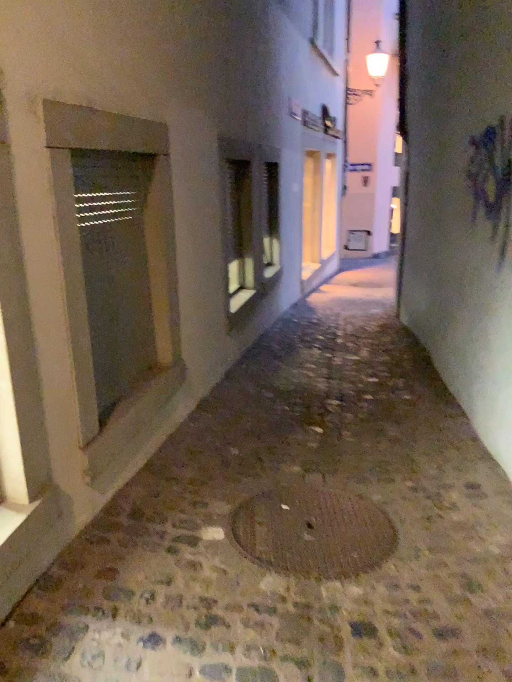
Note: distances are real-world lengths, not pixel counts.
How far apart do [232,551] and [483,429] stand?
5.55ft

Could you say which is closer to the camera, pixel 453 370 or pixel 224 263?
pixel 453 370

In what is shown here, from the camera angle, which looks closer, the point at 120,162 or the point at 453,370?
the point at 120,162

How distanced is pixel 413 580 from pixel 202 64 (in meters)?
3.16

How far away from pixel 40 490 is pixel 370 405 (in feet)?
7.84

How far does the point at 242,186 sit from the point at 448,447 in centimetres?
278

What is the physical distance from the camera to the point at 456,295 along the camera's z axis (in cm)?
400

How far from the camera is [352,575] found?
6.82 feet

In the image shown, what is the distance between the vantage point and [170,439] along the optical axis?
10.5ft

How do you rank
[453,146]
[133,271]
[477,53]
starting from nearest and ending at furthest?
[133,271], [477,53], [453,146]

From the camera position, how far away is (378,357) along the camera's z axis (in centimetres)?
500

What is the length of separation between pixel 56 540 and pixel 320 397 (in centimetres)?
232

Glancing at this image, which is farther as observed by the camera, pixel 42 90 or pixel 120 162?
pixel 120 162

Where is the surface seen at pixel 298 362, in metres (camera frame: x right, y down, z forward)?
(0.38, 0.25, 4.88)

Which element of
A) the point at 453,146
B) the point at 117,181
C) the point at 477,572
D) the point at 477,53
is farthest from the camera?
the point at 453,146

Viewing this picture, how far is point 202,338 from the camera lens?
150 inches

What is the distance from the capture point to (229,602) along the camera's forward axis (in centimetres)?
192

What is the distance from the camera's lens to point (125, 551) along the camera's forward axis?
2170 mm

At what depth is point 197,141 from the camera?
11.6ft

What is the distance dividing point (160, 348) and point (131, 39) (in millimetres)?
1569

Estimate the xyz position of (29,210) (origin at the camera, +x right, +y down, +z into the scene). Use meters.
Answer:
(-0.73, -0.40, 1.83)

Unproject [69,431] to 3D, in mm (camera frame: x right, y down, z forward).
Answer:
(-705, 373, 2158)

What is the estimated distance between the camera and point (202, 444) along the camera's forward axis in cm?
316
